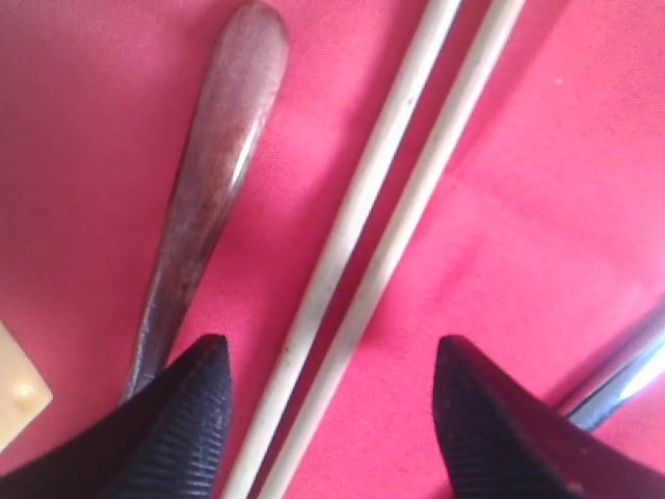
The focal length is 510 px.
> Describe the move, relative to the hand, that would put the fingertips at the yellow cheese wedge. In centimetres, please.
left: 7.8 cm; down: 1.1 cm; forward: 0.7 cm
